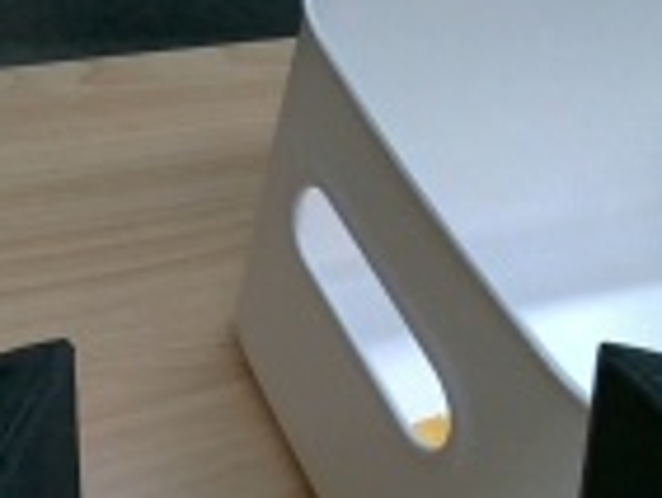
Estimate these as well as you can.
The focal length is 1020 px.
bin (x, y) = [556, 270]
